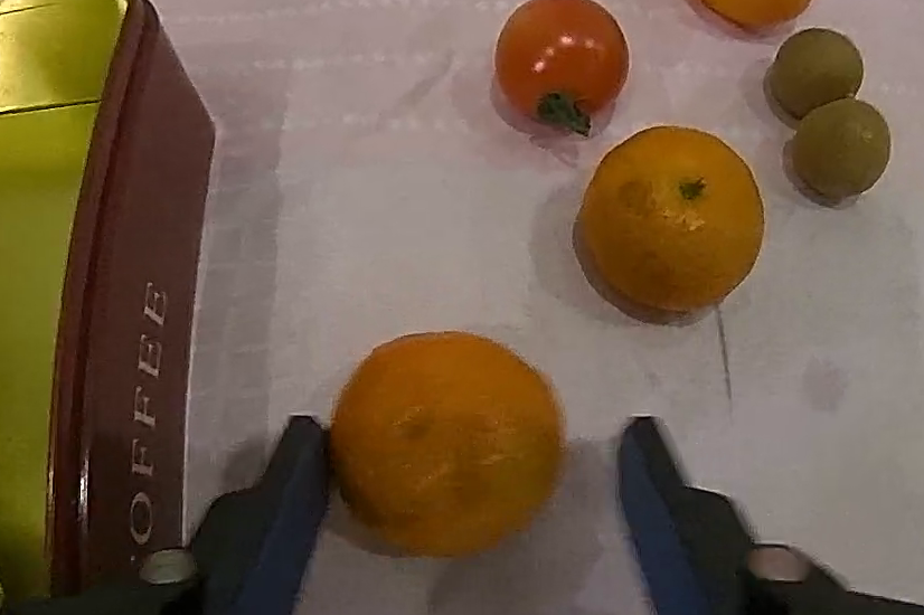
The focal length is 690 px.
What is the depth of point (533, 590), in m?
0.12
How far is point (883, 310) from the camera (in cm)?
14.7
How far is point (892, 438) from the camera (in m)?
0.14
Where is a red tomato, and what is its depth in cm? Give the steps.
Position in the image: (558, 53)
Opposite edges: (494, 56), (628, 69)
Span in the image = √((628 - 494)² + (69 - 56)²) = 135 px
Actual span ≈ 3.0 cm
Distance = focal length · actual span / span in the image = 690 · 3.0 / 135 = 15.3 cm
